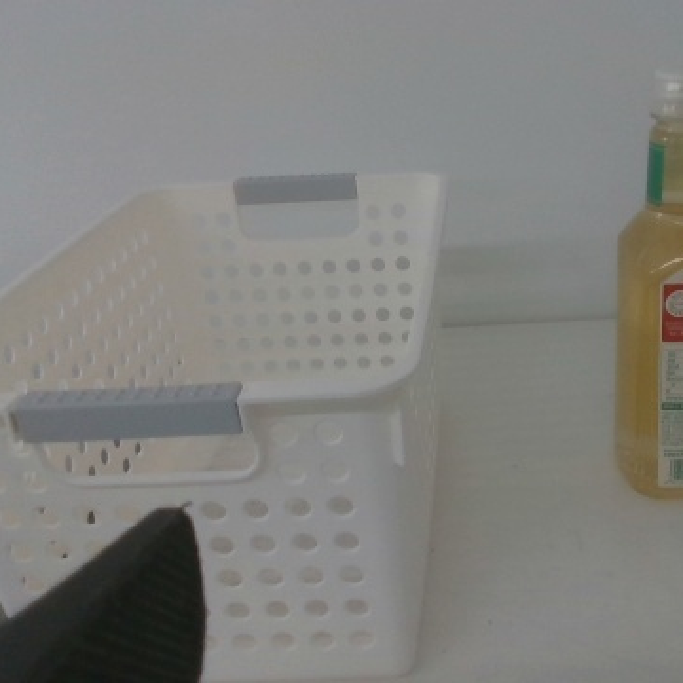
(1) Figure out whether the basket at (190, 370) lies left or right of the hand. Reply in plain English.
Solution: With respect to the fingers, the basket is located on the left.
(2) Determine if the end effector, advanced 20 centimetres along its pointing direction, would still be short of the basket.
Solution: yes
